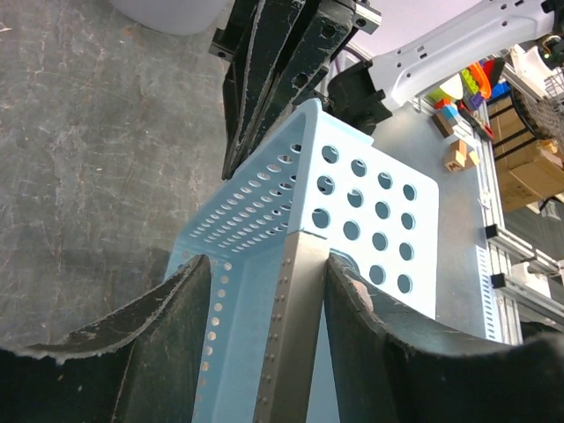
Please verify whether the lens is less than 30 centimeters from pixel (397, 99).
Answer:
No.
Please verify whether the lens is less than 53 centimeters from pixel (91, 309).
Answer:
Yes.
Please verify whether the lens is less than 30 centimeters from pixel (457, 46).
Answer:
No.
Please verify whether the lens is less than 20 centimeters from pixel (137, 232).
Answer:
No.
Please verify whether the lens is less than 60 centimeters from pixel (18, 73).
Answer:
Yes.
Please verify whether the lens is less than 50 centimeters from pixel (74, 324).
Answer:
Yes.
